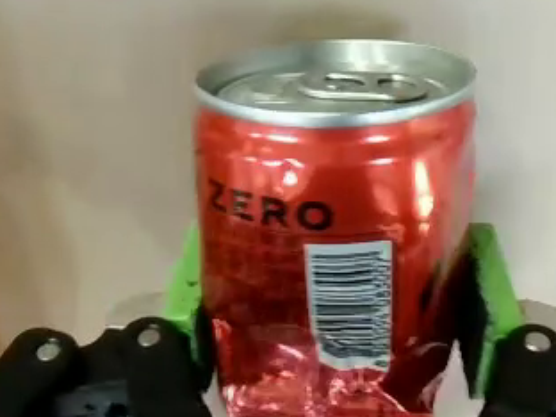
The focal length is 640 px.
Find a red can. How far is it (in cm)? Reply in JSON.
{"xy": [335, 157], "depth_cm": 10.1}
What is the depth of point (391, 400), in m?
0.113
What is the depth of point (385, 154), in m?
0.102
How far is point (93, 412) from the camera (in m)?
0.099
